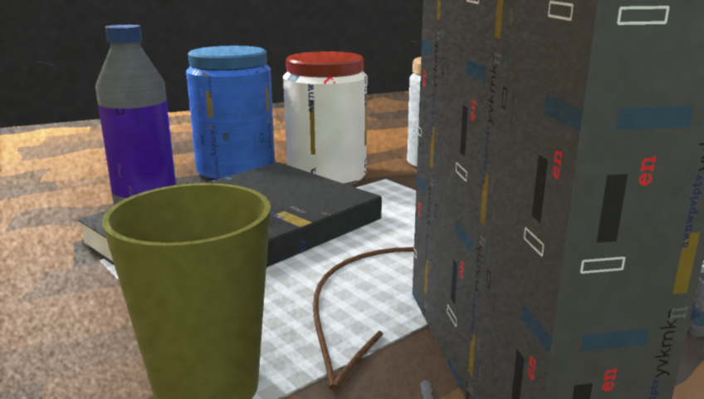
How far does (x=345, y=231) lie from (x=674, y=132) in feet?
1.169

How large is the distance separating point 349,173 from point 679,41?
1.528 ft

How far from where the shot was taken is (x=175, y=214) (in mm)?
345

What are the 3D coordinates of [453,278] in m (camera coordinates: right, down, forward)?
(0.057, 0.044, 0.345)

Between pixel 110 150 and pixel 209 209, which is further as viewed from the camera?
pixel 110 150

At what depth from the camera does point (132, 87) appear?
55.3 cm

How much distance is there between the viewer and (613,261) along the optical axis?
22.3cm

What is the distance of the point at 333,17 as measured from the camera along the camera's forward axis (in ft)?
3.408

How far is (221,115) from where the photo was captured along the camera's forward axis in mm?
640

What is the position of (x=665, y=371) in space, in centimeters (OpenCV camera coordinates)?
(12.5, 6.9, 24.7)

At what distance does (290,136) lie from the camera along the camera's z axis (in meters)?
0.648

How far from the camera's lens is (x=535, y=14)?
229mm

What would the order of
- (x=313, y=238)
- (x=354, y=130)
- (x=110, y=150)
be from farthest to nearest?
(x=354, y=130)
(x=110, y=150)
(x=313, y=238)

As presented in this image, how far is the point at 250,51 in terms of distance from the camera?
25.60 inches

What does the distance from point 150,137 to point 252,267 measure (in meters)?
0.320

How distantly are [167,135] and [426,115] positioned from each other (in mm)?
309

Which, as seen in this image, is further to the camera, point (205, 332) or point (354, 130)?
point (354, 130)

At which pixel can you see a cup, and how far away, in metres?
(194,285), 0.283 metres
